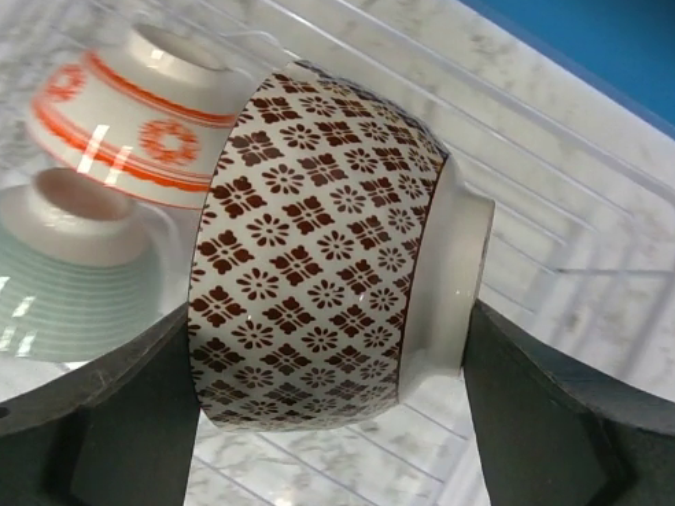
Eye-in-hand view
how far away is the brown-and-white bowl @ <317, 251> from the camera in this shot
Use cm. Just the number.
12.0

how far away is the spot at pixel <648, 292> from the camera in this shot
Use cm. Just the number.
35.7

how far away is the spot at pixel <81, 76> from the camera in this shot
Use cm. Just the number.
23.9

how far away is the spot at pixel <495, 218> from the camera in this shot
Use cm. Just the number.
36.1

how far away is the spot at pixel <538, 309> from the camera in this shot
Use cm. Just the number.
35.6

